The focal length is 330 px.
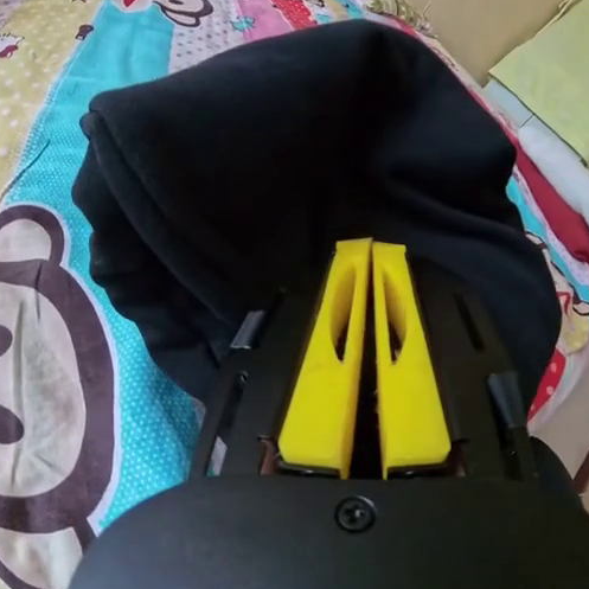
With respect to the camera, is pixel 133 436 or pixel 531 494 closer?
pixel 531 494

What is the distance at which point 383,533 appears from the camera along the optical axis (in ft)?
0.151

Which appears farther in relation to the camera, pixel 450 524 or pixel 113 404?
pixel 113 404

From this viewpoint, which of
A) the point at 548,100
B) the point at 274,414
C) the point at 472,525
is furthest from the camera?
the point at 548,100

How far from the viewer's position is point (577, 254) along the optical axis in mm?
407

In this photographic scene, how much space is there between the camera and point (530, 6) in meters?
0.895

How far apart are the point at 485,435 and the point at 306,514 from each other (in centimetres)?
4.0

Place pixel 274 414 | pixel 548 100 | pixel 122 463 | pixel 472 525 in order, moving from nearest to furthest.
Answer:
pixel 472 525 < pixel 274 414 < pixel 122 463 < pixel 548 100

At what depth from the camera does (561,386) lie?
0.822ft

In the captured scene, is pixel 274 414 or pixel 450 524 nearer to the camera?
pixel 450 524

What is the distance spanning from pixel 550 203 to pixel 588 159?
1015 millimetres

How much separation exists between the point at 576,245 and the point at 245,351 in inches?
22.22

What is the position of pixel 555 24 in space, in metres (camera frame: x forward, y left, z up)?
(0.909, -1.185, 1.298)

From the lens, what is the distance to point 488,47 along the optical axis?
3.653 feet

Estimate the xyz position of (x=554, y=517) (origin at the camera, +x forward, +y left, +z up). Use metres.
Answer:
(0.039, -0.042, -0.042)

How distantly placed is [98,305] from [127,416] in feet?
0.174

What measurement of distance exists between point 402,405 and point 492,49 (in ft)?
5.957

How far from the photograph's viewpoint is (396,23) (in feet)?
2.661

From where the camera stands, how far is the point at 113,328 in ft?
0.458

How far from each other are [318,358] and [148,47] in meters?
0.350

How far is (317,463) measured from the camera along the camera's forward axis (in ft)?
0.211

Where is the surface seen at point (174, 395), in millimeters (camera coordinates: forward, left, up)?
(133, 50, -41)

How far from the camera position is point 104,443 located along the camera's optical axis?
11.4cm
